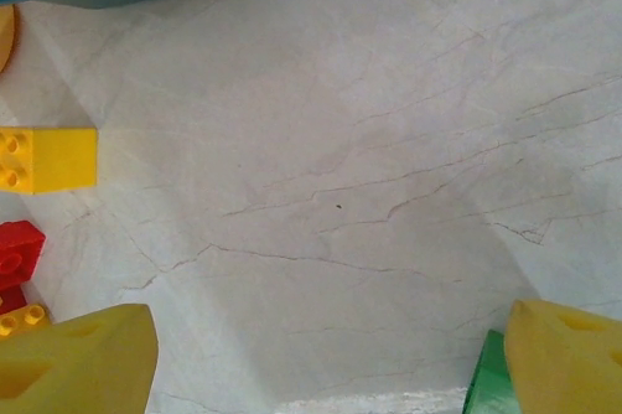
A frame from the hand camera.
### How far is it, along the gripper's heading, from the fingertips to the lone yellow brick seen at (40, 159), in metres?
0.14 m

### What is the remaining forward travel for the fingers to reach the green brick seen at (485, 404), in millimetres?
36 mm

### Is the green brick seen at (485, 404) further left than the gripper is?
nope

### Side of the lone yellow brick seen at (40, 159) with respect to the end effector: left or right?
left

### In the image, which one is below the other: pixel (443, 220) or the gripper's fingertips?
the gripper's fingertips

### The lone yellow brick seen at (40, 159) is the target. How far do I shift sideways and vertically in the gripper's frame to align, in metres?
left 0.14 m, down 0.04 m

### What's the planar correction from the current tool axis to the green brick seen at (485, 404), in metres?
right 0.05 m, down 0.07 m

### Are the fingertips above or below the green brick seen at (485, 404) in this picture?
above

